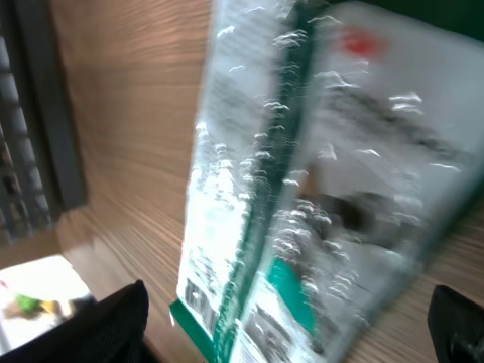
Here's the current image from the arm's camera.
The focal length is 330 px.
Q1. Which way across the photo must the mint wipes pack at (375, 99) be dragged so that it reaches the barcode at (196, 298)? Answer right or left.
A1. Left

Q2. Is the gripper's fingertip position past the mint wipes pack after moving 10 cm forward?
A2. Yes

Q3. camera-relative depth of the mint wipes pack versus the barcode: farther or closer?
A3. Closer

